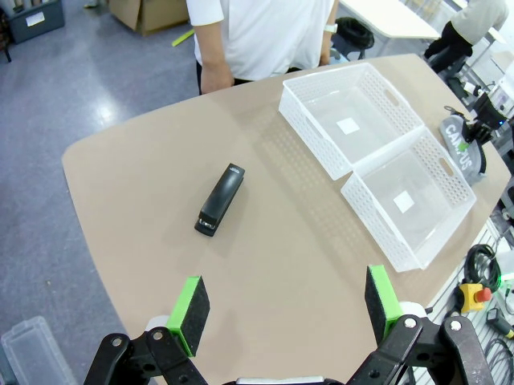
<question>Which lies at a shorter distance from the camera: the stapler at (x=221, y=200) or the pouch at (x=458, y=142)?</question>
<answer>stapler</answer>
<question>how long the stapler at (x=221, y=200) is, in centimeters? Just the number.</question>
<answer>12.0</answer>
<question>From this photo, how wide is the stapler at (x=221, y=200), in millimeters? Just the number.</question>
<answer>34</answer>
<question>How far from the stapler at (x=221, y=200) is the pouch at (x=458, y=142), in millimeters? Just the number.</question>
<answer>671</answer>
